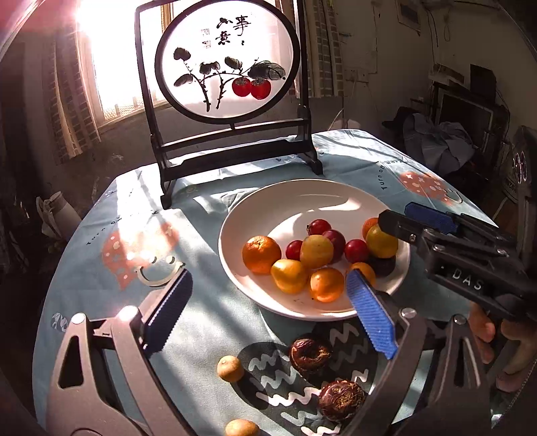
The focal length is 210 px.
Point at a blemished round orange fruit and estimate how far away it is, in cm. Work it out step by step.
Location: (261, 252)
Edge pixels: (249, 269), (271, 238)
Size in the image = √((271 − 249)² + (269 − 238)²) = 38 px
Actual size ≈ 4.4 cm
Distance from the camera = focal length × actual size / size in the image = 210 × 4.4 / 38 = 24.3 cm
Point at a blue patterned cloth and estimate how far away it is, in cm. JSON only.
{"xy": [129, 242], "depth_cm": 29.7}
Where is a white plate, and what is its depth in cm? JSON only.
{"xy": [278, 211], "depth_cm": 33.7}
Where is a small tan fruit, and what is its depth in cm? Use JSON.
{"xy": [230, 370], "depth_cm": 14.4}
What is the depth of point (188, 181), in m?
0.469
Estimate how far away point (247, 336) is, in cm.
18.8
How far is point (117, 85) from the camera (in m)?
0.693
